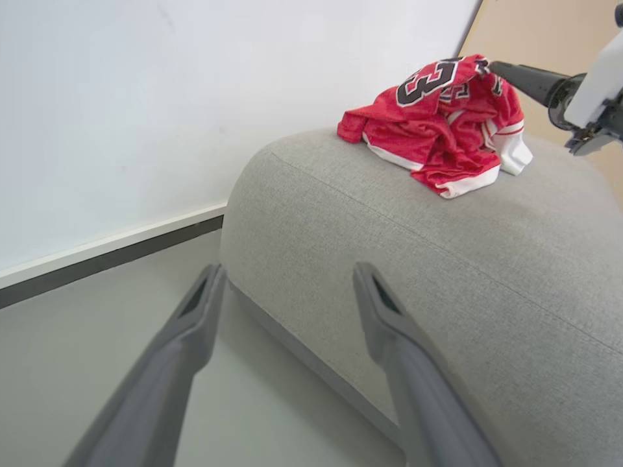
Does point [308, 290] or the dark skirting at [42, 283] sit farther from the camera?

The dark skirting at [42, 283].

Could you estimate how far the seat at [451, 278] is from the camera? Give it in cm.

Around 32.6 centimetres.

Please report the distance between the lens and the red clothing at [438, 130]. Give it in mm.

The depth is 394 millimetres.

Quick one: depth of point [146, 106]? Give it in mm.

Point [146, 106] sits about 503 millimetres away.

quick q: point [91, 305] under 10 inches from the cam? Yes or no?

no

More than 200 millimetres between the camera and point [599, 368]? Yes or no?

yes

